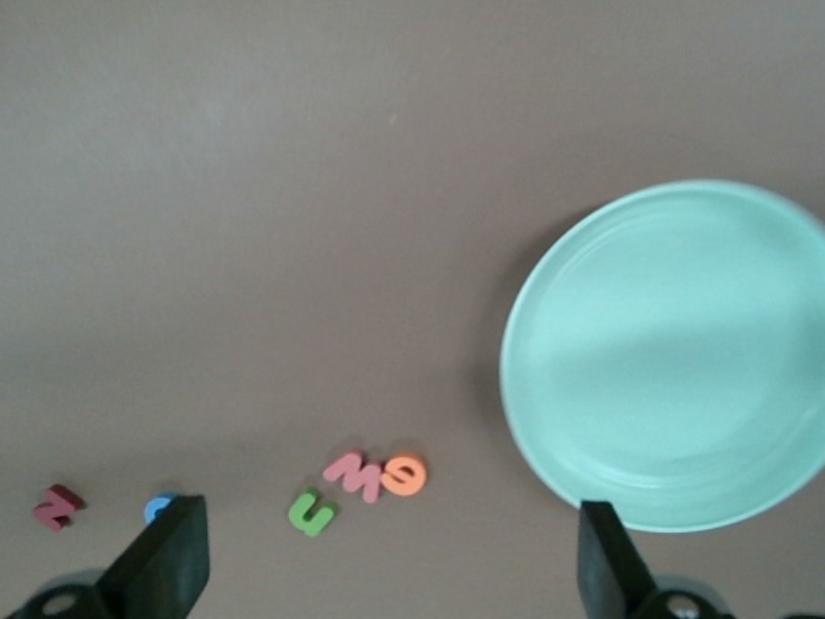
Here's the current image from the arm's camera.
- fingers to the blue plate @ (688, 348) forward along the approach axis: 7.6 inches
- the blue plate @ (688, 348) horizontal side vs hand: right
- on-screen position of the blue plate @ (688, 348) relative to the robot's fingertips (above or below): above
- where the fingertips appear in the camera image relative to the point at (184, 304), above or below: below
